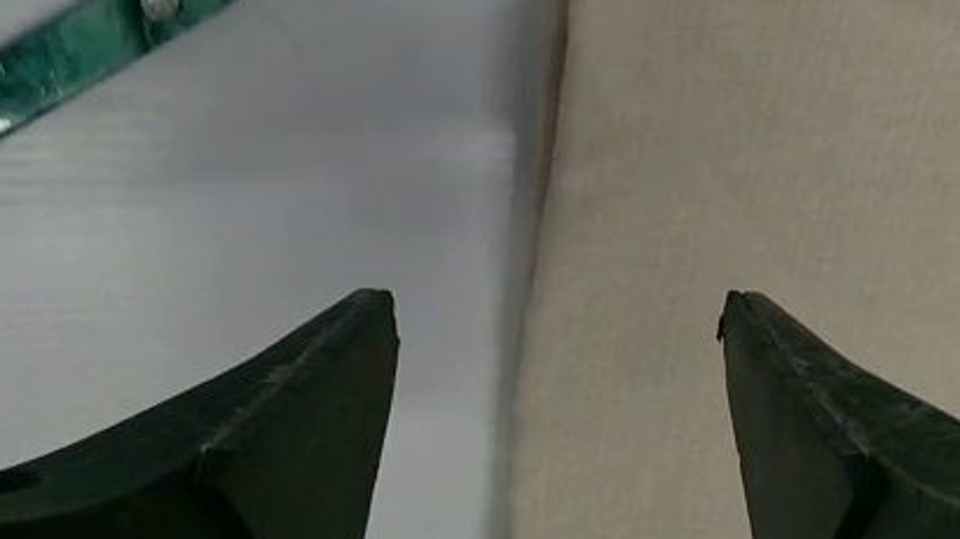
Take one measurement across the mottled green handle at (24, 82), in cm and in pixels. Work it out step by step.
True span: about 1.2 cm
Endpoints: (4, 47), (43, 114)
Apparent span = sqrt((43 - 4)^2 + (114 - 47)^2) = 78 px
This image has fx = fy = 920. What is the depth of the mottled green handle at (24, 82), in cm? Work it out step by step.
Distance from the camera = focal length * true span / apparent span = 920 * 1.2 / 78 = 14.2 cm
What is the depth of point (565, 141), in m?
0.19
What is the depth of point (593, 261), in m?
0.20
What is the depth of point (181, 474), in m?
0.08
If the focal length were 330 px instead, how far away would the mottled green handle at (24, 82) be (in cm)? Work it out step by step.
Distance from the camera = focal length * true span / apparent span = 330 * 1.2 / 78 = 5.1 cm
